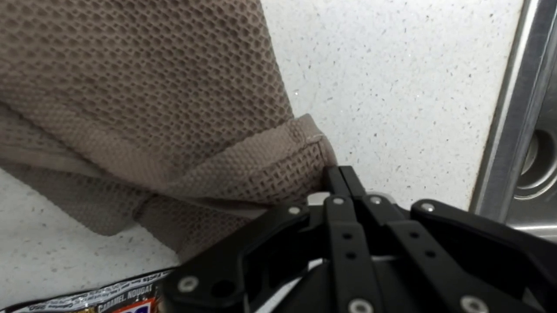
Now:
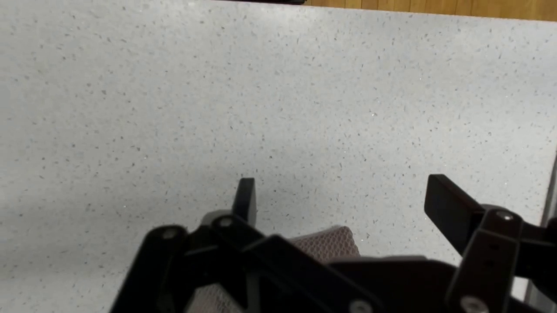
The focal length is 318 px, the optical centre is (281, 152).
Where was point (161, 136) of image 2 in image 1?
out of view
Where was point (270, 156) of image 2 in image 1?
out of view
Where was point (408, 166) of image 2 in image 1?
out of view
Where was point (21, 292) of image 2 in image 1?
out of view
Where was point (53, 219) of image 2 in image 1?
out of view
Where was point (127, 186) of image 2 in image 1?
out of view
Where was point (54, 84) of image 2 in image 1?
out of view
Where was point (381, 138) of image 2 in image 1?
out of view
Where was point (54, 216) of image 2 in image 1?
out of view
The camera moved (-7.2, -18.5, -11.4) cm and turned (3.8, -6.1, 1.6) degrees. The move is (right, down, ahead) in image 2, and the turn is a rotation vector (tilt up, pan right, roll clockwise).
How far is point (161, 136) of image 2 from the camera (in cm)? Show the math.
Same point in image 1: out of view, so can't triangulate
Depth by eye ~ 26.6 cm
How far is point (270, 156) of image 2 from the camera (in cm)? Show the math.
Same point in image 1: out of view, so can't triangulate
Depth by eye ~ 28.2 cm
